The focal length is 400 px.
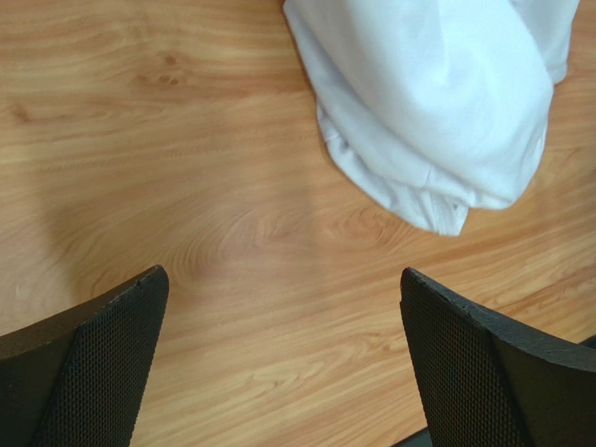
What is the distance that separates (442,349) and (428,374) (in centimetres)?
1.5

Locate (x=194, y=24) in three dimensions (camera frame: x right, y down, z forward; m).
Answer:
(-0.058, -0.111, 0.223)

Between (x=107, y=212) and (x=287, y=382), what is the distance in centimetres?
15.0

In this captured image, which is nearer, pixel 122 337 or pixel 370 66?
pixel 122 337

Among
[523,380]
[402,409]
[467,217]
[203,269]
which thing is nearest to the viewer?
[523,380]

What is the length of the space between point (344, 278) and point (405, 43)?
146 mm

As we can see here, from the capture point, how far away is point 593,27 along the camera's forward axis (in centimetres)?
39.2

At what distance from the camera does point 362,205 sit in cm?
27.8

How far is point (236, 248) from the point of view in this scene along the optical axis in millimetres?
237

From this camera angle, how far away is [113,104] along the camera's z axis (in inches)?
8.07

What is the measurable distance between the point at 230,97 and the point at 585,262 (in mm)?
378

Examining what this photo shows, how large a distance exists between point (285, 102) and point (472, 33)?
0.366ft

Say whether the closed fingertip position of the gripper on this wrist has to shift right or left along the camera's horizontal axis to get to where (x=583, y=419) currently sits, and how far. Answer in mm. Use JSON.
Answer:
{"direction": "right", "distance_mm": 47}

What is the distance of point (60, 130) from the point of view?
0.19 meters

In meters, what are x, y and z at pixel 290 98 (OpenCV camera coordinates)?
(-0.005, -0.078, 0.251)

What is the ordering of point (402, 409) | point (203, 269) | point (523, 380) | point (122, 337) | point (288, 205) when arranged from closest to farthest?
point (523, 380) < point (122, 337) < point (203, 269) < point (288, 205) < point (402, 409)

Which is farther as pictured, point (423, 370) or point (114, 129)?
point (114, 129)

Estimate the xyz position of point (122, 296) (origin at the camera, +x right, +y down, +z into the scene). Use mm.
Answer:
(-49, 20, 110)

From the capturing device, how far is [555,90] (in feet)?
1.21

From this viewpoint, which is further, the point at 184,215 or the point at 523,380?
the point at 184,215

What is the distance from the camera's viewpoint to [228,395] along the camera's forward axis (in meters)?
0.24

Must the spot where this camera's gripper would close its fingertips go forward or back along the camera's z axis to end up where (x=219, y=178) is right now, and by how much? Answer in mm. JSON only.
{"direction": "forward", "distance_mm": 83}

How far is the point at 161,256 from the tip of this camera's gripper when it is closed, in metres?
0.10

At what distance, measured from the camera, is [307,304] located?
260 millimetres

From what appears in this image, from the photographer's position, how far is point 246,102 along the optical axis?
238 mm

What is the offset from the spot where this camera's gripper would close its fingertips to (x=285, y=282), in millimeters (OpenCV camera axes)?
(-3, 17, 104)

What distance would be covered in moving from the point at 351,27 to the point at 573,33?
0.29 metres
